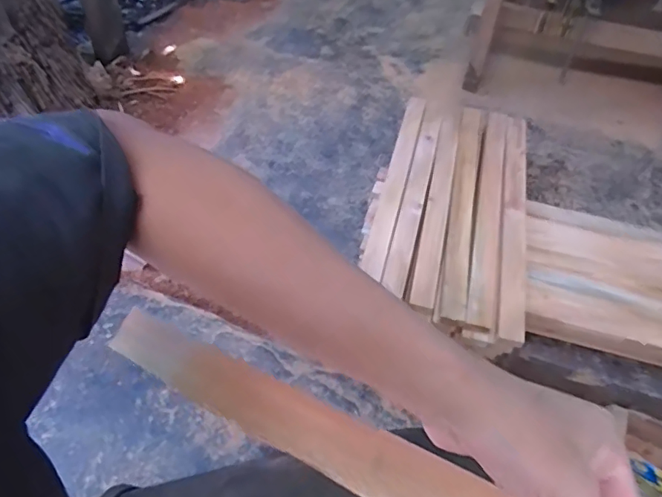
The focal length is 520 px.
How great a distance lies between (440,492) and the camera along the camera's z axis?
0.967 ft

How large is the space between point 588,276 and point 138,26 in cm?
196.7

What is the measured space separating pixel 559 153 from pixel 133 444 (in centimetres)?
126.6

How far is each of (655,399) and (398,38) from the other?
147.6 cm

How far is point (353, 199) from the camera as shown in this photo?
1.295 metres

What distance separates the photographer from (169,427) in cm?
87.7

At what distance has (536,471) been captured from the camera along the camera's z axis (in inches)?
9.94

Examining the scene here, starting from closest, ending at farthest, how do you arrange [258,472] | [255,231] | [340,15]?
1. [255,231]
2. [258,472]
3. [340,15]

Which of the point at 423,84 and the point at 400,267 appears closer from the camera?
the point at 400,267

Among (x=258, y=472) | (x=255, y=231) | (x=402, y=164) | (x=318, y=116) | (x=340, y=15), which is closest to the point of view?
(x=255, y=231)

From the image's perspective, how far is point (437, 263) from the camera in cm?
96.8

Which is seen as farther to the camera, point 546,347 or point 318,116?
point 318,116

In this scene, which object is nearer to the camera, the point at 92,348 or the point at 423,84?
the point at 92,348

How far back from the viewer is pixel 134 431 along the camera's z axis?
87.0 cm

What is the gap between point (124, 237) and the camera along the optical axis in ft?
0.877

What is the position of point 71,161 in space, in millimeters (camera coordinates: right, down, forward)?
(-126, -42, 241)

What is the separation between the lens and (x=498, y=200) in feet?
3.575

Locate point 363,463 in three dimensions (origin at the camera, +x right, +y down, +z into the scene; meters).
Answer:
(0.019, 0.132, 0.319)

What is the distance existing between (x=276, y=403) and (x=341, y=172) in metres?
1.080

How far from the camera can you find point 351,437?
32.8 cm

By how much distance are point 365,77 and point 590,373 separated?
113.9 cm

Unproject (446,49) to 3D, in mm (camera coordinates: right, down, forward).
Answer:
(414, -719, 1907)

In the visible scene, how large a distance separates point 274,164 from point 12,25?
2.366 feet
